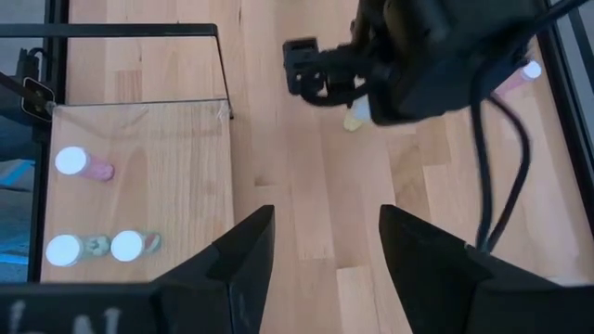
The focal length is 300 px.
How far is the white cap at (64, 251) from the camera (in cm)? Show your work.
Real span ≈ 2.6 cm
Opposite edges: (64, 235), (64, 265)
Apparent span = 265 − 235 = 30 px
Depth = focal length × real span ÷ apparent span = 300 × 2.6 ÷ 30 = 26.0 cm
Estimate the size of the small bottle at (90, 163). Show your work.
Real span ≈ 6.2 cm
Opposite edges: (56, 158), (114, 168)
Apparent span = √((114 − 56)² + (168 − 158)²) = 59 px
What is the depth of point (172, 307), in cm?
3.7
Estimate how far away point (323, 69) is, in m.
0.267
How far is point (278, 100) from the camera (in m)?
0.422
